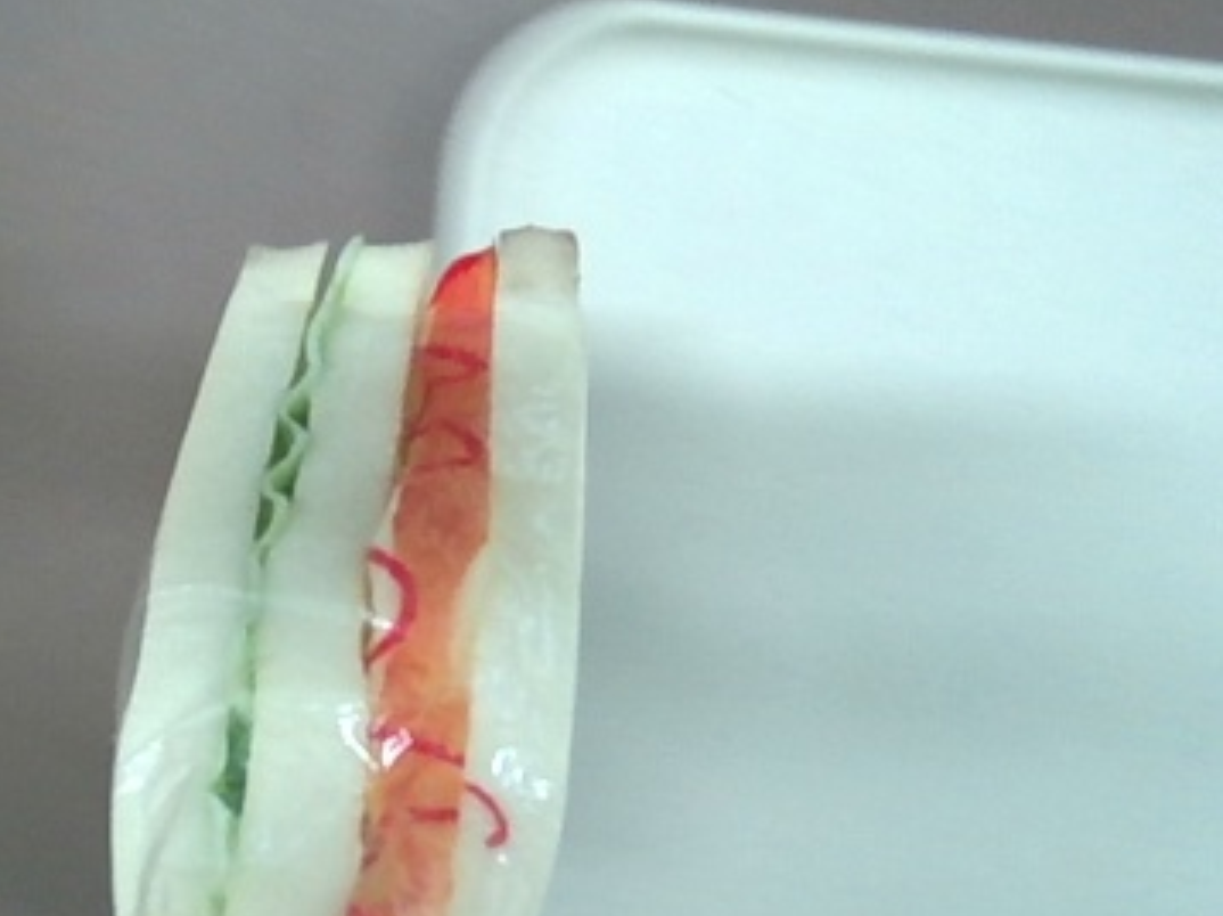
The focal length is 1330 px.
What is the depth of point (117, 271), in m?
0.28
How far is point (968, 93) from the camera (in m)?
0.26
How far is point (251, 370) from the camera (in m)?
0.15
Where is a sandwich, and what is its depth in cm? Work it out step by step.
Pixel: (353, 733)
Edge pixels: (114, 819), (554, 853)
Size in pixels = sqrt((554 - 114)^2 + (853 - 819)^2) = 441 px
Real size: about 4.1 cm
Distance = focal length * real size / size in pixels = 1330 * 4.1 / 441 = 12.4 cm
